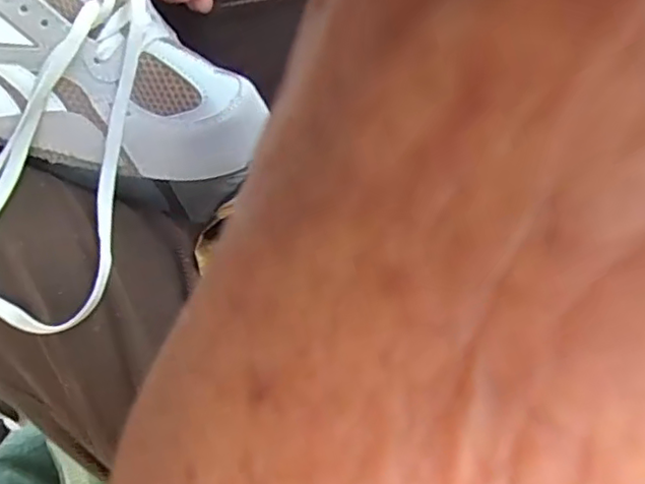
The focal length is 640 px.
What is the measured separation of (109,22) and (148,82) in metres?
0.037

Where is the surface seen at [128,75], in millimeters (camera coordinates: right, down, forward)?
(-109, -90, 343)

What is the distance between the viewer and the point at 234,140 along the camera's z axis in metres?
0.357

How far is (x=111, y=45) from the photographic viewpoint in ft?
1.124

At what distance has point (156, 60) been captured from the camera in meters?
0.345

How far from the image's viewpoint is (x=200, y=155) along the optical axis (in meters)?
0.352

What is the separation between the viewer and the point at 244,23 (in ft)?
1.413

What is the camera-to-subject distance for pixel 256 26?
0.435m

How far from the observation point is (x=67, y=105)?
13.38 inches

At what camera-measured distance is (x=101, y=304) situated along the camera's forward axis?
31.5cm

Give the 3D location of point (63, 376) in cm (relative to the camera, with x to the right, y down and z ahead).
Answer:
(-13.5, 6.9, 30.5)

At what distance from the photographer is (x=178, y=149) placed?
34.7 cm

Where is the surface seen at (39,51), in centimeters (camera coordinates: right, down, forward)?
(-15.2, -10.1, 32.5)
